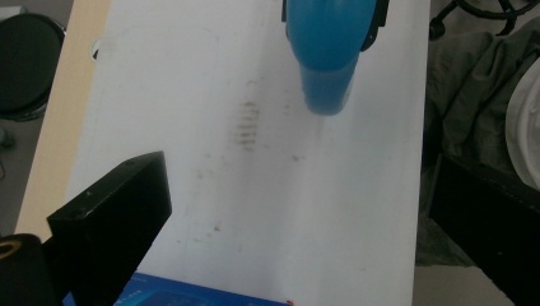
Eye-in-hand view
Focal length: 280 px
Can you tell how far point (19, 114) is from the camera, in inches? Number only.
29.7

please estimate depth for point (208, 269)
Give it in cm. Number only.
36.9

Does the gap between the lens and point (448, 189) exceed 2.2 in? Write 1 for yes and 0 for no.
1

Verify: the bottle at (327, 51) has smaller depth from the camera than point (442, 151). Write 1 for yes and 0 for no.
1

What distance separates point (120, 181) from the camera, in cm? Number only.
7.2

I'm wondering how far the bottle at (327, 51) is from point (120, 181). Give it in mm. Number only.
138

